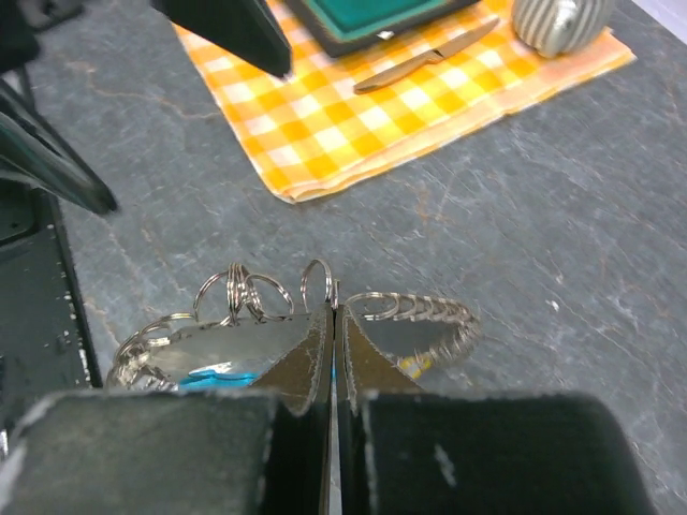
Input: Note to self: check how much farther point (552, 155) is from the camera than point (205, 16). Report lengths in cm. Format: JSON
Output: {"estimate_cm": 25.4}
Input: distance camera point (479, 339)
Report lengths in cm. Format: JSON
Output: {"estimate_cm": 33.3}
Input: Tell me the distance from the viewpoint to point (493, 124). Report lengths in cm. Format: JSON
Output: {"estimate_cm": 43.0}
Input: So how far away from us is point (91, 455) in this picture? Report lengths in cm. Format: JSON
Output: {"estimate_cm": 3.1}
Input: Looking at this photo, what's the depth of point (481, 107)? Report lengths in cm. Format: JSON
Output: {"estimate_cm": 43.1}
